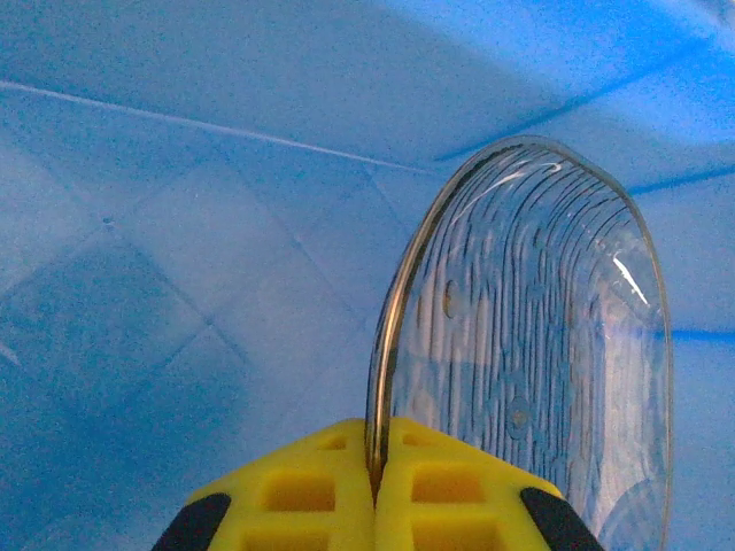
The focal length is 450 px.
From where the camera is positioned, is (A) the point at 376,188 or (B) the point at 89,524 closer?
(B) the point at 89,524

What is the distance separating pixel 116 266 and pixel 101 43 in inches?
1.99

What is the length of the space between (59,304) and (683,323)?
0.20 meters

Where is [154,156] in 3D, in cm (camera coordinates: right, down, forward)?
(-5.6, -3.1, 11.7)

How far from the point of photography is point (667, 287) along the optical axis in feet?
0.58

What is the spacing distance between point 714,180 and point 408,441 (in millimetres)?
156

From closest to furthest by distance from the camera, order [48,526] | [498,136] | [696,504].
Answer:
[48,526] → [498,136] → [696,504]

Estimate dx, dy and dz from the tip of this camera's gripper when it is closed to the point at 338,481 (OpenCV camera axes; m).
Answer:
(-0.006, -0.003, -0.025)

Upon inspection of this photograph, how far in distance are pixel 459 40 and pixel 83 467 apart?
0.13 metres

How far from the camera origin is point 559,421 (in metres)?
0.17

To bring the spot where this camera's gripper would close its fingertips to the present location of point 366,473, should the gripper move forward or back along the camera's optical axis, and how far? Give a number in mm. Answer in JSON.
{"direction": "back", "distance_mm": 25}

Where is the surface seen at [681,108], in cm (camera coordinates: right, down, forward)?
(8.2, -4.3, 11.6)

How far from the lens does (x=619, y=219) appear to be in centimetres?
17.9

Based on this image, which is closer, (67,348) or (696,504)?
(67,348)

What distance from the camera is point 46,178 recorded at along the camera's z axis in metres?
0.10

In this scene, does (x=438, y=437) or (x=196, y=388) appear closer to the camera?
(x=438, y=437)

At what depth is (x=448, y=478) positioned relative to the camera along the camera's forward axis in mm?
71

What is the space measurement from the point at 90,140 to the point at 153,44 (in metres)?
0.04

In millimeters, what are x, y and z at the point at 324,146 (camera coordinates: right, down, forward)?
(-14, -40, 141)

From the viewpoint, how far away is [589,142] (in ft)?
0.45

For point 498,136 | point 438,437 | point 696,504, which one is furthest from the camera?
point 696,504

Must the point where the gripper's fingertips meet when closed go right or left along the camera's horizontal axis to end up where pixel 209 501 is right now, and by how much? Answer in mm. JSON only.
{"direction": "left", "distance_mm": 23}

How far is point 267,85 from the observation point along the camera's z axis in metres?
0.10

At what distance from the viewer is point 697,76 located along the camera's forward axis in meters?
0.10

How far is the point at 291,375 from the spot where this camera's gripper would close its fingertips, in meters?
0.05

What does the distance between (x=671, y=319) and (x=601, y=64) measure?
122mm

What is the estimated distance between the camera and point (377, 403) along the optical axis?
7.9cm
